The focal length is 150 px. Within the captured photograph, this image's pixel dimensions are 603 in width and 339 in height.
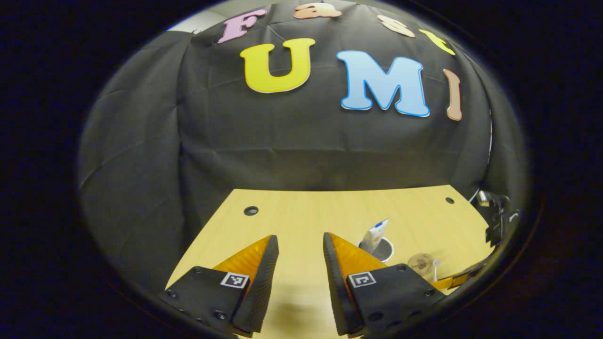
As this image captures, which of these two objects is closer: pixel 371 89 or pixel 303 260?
pixel 303 260

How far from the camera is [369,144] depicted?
577 millimetres

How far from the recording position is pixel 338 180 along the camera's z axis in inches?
26.87

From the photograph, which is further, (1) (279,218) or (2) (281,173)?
(2) (281,173)

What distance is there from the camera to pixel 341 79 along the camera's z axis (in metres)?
0.46

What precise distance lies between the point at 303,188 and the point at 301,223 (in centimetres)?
29.7

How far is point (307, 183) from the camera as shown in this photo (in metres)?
0.72

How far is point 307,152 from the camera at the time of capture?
649mm

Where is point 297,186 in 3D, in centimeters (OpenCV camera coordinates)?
(-1.8, 8.0, 73.4)

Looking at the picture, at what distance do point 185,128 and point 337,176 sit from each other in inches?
35.39

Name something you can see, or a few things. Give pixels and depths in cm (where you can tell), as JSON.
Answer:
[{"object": "stand", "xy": [494, 212]}, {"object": "coaster", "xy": [420, 263]}, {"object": "toothpaste tube", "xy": [375, 233], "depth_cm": 22.6}, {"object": "black cloth wall", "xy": [301, 150], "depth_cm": 65.0}]

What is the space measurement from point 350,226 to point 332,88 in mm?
563

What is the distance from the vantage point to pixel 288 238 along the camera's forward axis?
0.39m

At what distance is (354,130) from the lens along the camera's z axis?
22.08 inches

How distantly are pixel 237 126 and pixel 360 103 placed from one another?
55.4cm

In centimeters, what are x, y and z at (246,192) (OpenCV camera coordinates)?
(-24.8, 10.3, 64.6)

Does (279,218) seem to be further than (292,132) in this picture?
No

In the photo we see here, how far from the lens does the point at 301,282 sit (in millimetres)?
252
